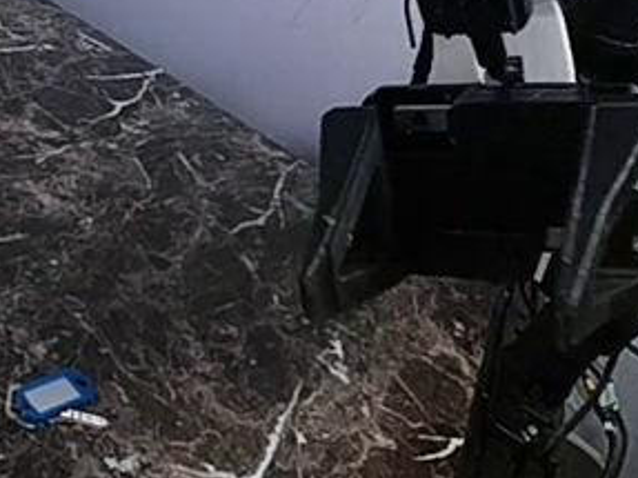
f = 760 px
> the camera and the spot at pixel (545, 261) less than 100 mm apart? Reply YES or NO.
NO.
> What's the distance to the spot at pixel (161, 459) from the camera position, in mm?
369 mm.
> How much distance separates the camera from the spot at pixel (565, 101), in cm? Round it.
23 cm.
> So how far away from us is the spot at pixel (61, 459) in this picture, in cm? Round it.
33 cm.
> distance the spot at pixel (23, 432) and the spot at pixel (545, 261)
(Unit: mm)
246 mm.
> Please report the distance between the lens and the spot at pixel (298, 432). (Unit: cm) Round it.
44 cm.
